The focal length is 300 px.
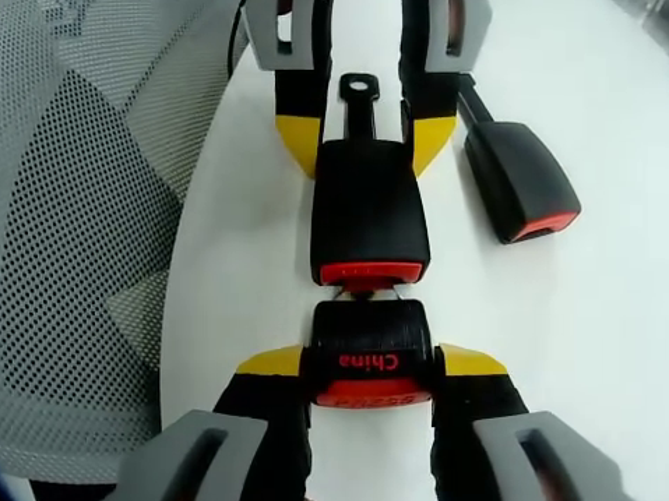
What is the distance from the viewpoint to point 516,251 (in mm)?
153

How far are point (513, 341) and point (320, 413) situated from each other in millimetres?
107

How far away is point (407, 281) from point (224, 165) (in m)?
0.131

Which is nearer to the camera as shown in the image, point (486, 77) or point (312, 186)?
point (312, 186)

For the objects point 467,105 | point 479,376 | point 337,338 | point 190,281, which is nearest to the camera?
point 479,376

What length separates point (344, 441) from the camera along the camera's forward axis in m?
0.121

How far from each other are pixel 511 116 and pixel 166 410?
313 mm

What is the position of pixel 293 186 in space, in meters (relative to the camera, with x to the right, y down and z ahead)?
(-0.024, -0.037, 0.169)

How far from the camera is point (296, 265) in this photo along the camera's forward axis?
0.152 m

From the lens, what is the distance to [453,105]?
115 mm

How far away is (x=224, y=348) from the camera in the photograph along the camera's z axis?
13.7 centimetres

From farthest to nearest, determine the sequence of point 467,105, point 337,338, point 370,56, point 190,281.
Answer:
point 370,56 → point 467,105 → point 190,281 → point 337,338

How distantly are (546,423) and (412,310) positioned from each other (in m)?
0.078

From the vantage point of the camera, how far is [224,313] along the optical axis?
0.471ft

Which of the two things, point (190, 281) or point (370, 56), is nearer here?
point (190, 281)

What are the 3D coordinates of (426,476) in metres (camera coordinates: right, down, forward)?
(0.043, 0.116, 0.112)

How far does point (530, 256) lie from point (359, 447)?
14.4cm

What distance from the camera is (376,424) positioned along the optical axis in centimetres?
12.4

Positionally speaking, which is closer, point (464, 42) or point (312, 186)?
point (464, 42)

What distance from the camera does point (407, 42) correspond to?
0.331 ft

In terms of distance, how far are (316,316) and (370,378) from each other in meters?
0.036

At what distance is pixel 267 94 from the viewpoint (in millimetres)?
198

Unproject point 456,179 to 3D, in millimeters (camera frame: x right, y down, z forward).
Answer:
(76, -44, 170)
